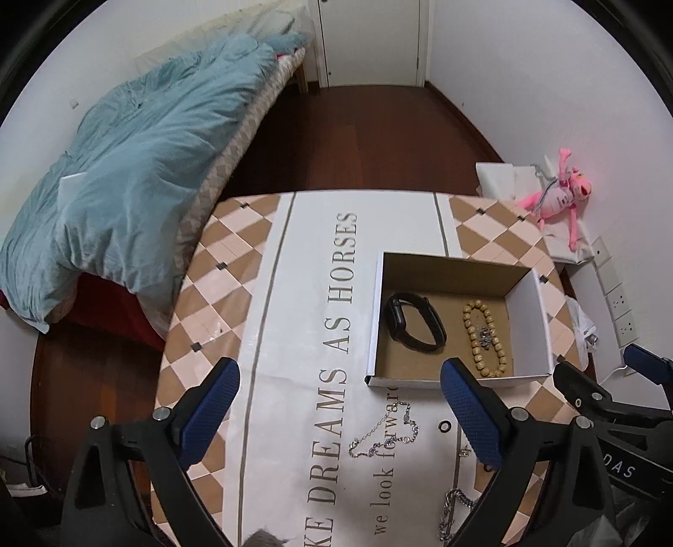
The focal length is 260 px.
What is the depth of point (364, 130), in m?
1.308
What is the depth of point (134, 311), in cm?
37.9
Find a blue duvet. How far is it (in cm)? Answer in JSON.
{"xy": [148, 143], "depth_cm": 31.0}
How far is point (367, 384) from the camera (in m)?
0.247
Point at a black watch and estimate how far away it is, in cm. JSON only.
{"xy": [396, 322], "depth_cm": 25.4}
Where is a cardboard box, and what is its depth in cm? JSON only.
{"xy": [449, 282], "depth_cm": 27.4}
